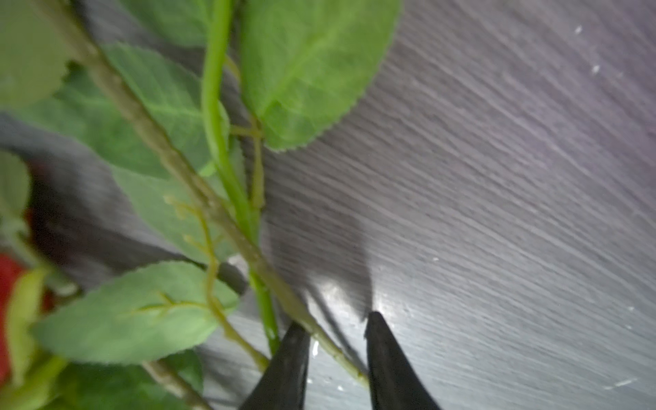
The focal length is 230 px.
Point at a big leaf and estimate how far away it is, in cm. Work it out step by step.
Location: (144, 316)
Edge pixels: (112, 280), (137, 363)
Size in pixels = √((137 - 112)² + (363 - 280)²) = 87 px
True size ≈ 2.8 cm
Depth = focal length × true size / size in pixels = 230 × 2.8 / 87 = 7.4 cm
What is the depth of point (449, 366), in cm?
11.3
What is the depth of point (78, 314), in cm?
6.7
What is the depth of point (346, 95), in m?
0.061
